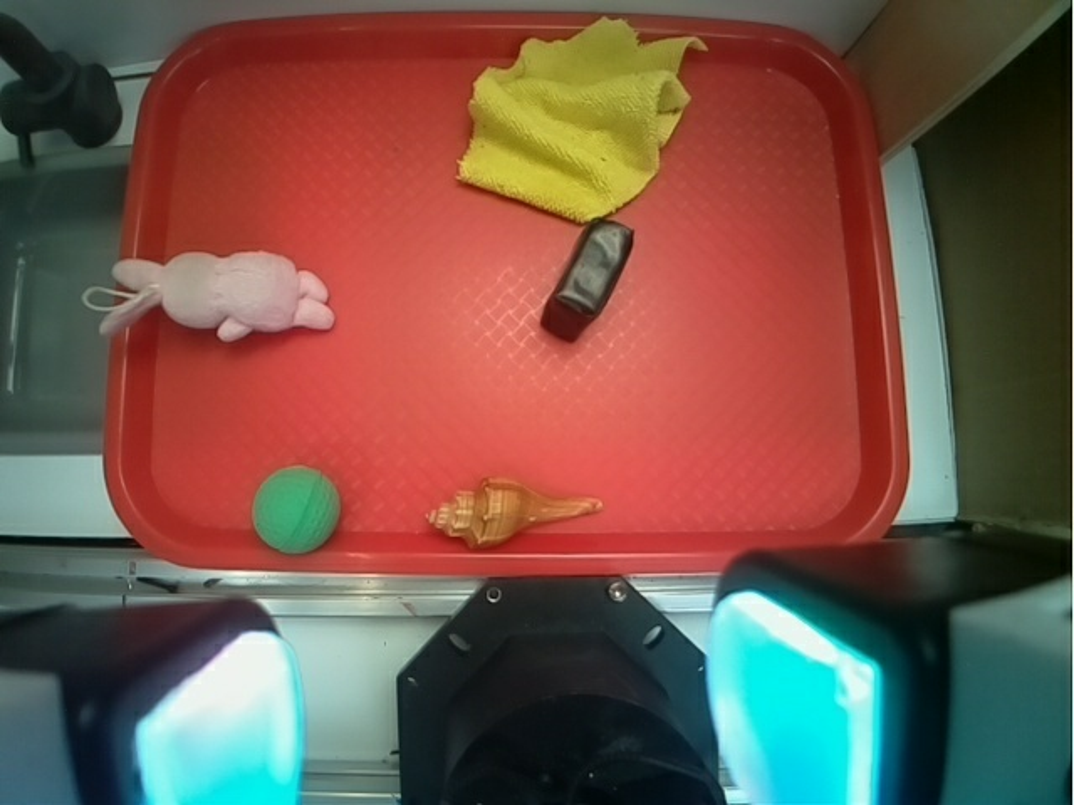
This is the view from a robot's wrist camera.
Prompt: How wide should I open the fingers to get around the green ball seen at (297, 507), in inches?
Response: 1.6 in

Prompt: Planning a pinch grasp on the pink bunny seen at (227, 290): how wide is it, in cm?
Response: 3.9 cm

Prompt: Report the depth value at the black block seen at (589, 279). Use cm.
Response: 25.6 cm

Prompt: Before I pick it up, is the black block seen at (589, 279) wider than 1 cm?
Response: yep

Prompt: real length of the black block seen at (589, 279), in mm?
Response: 62 mm

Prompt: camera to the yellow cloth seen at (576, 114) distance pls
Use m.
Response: 0.286 m

